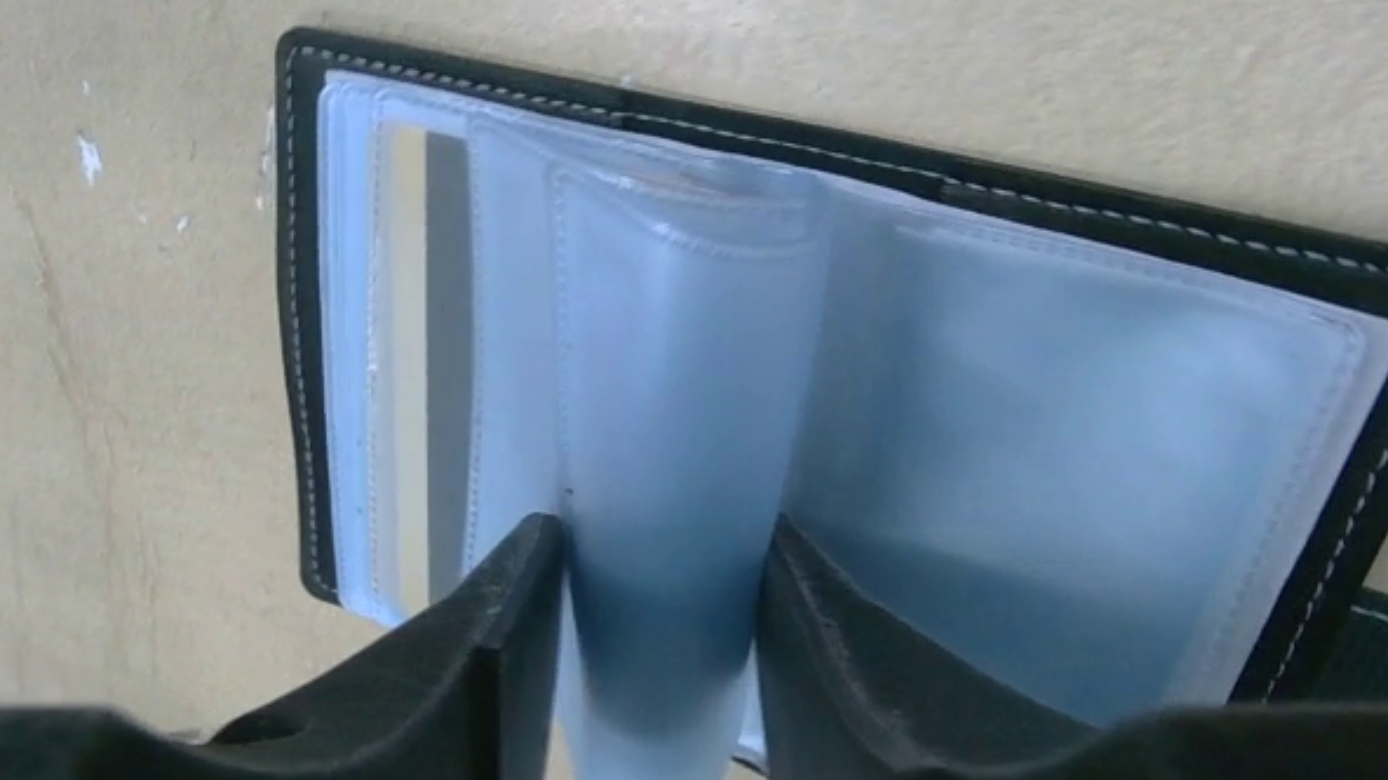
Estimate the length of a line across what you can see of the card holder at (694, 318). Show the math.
Actual size: about 15.6 cm
Opposite edges: (291, 397), (1324, 599)
Size in pixels = sqrt((1324 - 291)^2 + (599 - 397)^2) = 1053 px
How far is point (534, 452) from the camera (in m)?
0.158
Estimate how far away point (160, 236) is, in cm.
18.4
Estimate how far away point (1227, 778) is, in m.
0.033
